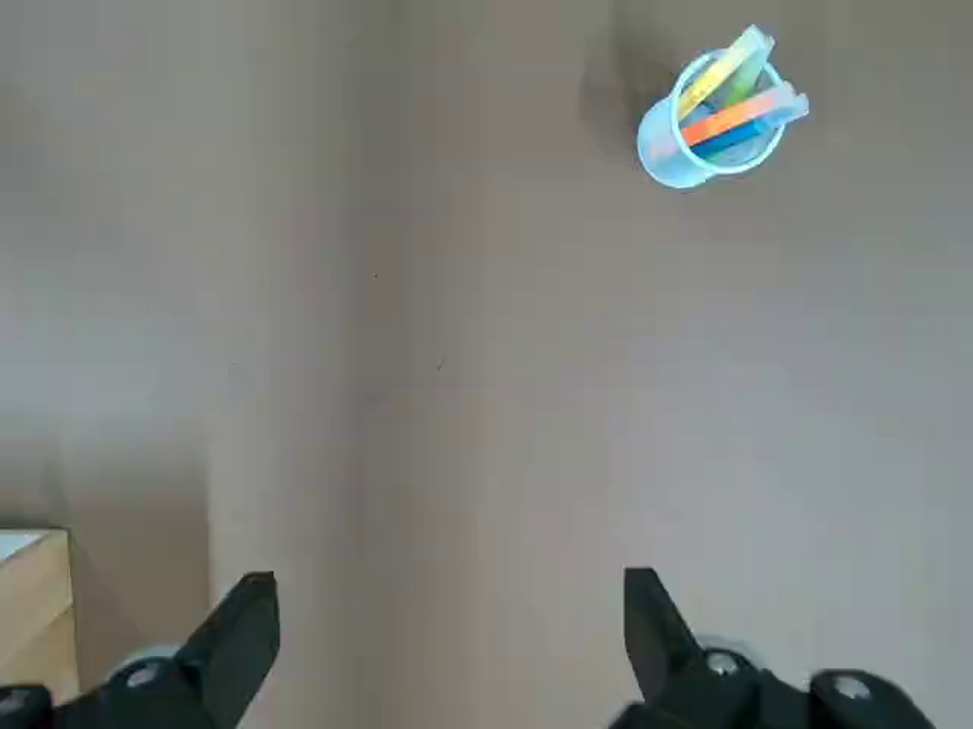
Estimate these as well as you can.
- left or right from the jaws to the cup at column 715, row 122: right
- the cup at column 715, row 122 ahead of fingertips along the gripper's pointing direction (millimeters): 333
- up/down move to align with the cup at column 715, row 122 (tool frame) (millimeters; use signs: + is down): -211
